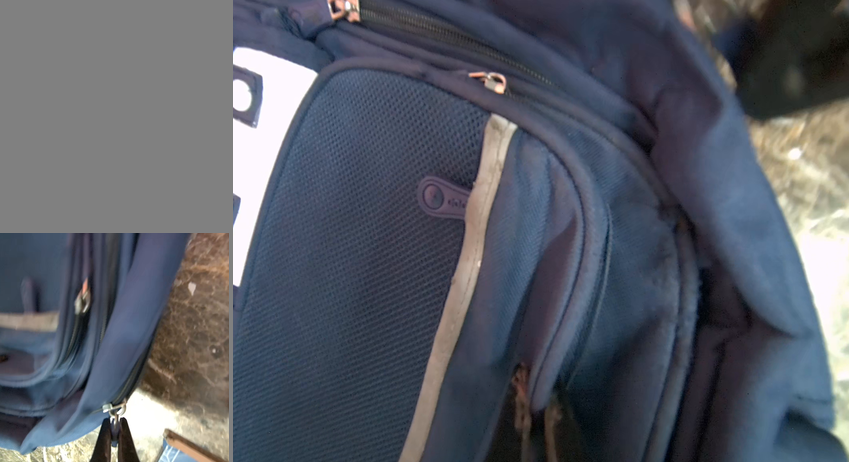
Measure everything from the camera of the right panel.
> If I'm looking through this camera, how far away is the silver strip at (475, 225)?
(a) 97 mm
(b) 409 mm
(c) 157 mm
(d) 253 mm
(a) 97 mm
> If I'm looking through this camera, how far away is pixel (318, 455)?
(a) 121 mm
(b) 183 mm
(a) 121 mm
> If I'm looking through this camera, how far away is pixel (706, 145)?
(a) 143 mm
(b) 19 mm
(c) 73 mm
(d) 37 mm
(c) 73 mm
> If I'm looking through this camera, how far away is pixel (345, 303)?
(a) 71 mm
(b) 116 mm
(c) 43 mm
(b) 116 mm
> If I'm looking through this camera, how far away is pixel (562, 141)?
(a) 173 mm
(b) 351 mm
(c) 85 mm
(c) 85 mm
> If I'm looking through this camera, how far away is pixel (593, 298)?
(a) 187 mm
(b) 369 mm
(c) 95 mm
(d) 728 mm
(c) 95 mm
